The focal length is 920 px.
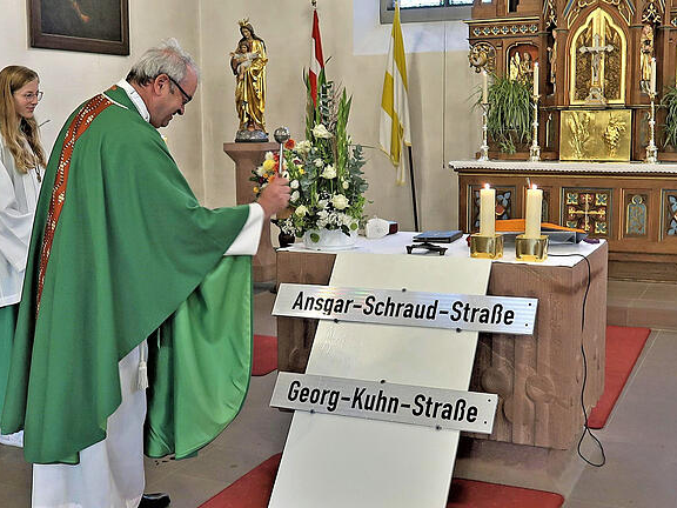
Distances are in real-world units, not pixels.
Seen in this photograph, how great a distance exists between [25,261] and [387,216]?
6158 mm

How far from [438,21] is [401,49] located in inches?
25.5

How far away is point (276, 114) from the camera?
34.8 feet

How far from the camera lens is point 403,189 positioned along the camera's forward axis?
10.1 m

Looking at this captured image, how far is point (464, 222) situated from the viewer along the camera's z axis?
332 inches

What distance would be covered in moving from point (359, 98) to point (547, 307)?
668 cm

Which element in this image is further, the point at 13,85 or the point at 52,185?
the point at 13,85

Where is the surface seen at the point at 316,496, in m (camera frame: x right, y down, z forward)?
(-0.08, 0.94, 3.56)

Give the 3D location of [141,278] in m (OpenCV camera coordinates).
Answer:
(-0.70, 0.09, 3.26)

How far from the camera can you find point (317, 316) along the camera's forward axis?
13.0ft

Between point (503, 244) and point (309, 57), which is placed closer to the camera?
point (503, 244)

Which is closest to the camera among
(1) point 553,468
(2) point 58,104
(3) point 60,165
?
(3) point 60,165

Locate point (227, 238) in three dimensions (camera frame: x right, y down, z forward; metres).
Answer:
(-0.40, -0.06, 3.31)

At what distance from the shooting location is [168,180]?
324cm

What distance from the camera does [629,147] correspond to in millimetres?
8202

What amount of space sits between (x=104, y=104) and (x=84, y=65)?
6433mm

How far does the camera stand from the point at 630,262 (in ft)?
26.1

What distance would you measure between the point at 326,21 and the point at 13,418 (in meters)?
7.61

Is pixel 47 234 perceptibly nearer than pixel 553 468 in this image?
Yes

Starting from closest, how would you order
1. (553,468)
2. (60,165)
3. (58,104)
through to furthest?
1. (60,165)
2. (553,468)
3. (58,104)

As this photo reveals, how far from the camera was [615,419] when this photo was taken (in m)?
4.68

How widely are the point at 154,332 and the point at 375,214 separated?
6.89 m

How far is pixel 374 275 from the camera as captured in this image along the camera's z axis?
13.1ft
